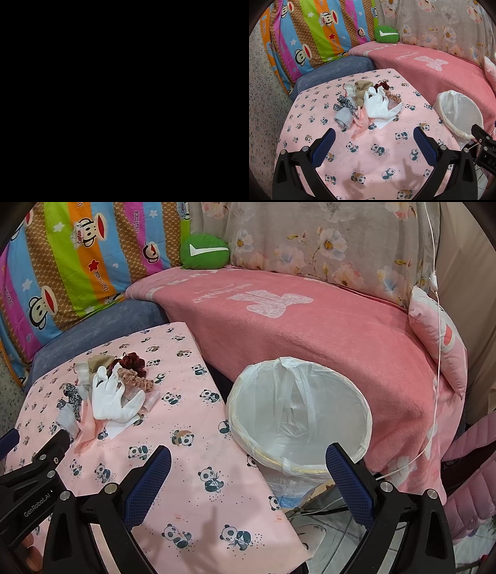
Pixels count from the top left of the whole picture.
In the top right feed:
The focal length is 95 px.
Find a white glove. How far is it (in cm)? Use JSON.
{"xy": [378, 106], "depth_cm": 27.7}
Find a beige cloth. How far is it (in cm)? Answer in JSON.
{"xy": [362, 90], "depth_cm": 31.7}
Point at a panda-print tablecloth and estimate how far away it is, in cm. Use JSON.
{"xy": [372, 153], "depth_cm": 21.2}
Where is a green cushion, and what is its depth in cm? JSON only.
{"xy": [386, 34], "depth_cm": 105.6}
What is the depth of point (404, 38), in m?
1.040
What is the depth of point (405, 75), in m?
0.591
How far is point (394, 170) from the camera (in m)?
0.174
